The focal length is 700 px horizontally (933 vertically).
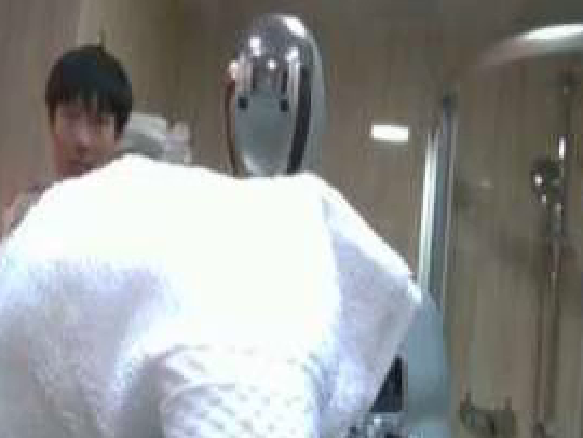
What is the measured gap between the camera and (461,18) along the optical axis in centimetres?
276.9

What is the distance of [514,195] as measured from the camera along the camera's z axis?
2.72m

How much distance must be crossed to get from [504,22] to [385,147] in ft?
1.82

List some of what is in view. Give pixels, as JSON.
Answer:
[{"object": "towel", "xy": [180, 337]}]

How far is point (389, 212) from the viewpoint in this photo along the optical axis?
9.112 feet

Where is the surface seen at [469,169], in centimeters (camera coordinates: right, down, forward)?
(67.0, -14.4, 275.5)

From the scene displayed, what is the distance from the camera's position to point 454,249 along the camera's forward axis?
271.7 cm

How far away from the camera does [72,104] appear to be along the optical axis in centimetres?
149.7

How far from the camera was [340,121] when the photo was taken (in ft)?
9.58

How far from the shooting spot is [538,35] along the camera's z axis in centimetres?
209.3

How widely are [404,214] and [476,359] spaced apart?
18.84 inches

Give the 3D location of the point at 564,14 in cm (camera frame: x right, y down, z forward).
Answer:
(98.9, -56.3, 270.0)

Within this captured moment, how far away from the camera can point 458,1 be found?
2668mm
